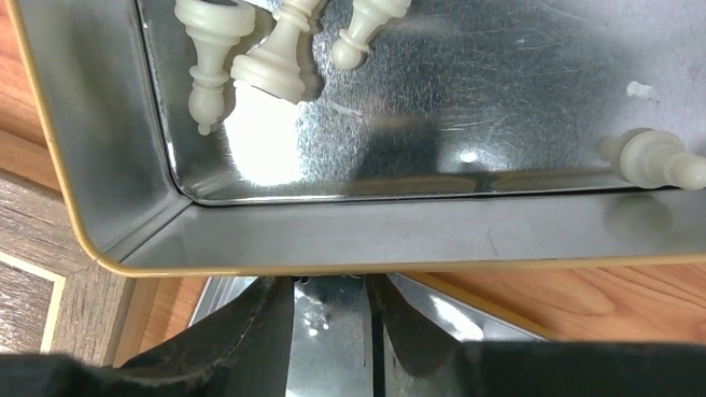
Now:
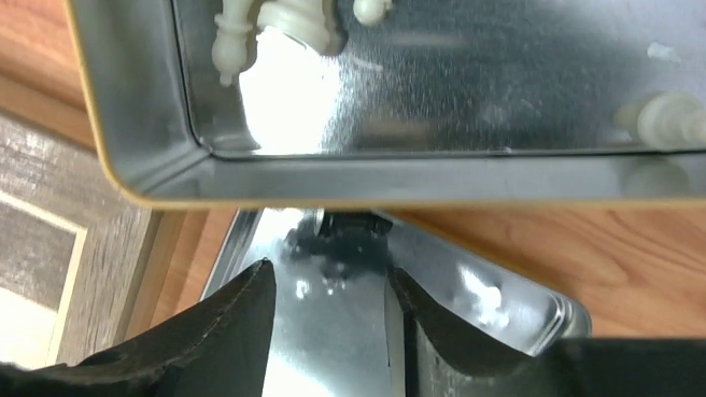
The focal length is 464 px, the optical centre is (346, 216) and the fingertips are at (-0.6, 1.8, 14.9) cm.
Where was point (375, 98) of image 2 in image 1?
[356, 143]
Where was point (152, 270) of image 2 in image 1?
[134, 313]
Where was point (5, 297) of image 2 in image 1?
out of view
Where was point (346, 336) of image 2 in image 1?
[331, 375]
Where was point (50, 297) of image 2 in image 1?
[29, 344]
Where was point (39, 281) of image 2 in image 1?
[17, 329]
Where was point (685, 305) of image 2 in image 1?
[670, 332]
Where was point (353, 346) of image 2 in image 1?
[337, 386]
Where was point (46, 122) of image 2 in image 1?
[20, 170]
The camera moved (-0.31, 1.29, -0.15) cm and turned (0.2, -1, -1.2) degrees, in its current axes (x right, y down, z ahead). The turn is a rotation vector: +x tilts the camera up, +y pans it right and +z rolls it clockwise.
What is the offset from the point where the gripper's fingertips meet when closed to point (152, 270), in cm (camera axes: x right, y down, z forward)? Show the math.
Same point in image 1: (134, 313)
Lens distortion: small
With the camera's turn undone = (134, 313) rotated by (-0.2, 1, 1.2) degrees = (142, 310)
Shift in y = 310 − 270 = 40 px
Pixels from centre = 310 − 216 = 94 px
Depth = (focal length × move down − pixels from centre × move ahead) ÷ shift = (464 × 1.29 − 94 × (-0.15)) ÷ 40 = (598.56 − (-14.1)) ÷ 40 = 612.66 ÷ 40 = 15.3 cm
Right of the camera = (x − centre x) × depth ÷ focal length = (152 − 346) × 15.3 ÷ 464 = -6.4 cm
Down from the camera = (y − centre y) × depth ÷ focal length = (270 − 216) × 15.3 ÷ 464 = 1.8 cm
Offset = (right, down, depth) − fingertips = (-6.4, 1.8, 15.3) − (-0.6, 1.8, 14.9) = (-5.8, 0.0, 0.4) cm
If I closed now, would that point be between the fingertips? no
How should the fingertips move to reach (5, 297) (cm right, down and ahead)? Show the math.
Same point in image 1: out of view, so can't triangulate
Depth by eye ≈ 14.8 cm
Right of the camera = (x − centre x) × depth ÷ focal length = (5 − 346) × 14.8 ÷ 464 = -10.9 cm
Down from the camera = (y − centre y) × depth ÷ focal length = (297 − 216) × 14.8 ÷ 464 = 2.6 cm
Offset = (right, down, depth) − fingertips = (-10.9, 2.6, 14.8) − (-0.6, 1.8, 14.9) = (-10.3, 0.8, -0.1) cm
If I closed now, would that point be between the fingertips? no
